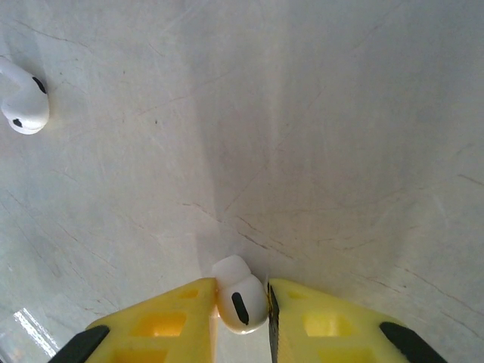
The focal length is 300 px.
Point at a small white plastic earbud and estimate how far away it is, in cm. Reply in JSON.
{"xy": [26, 109], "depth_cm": 10.9}
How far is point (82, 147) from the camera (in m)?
0.12
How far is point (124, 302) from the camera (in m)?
0.14
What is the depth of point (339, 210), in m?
0.07
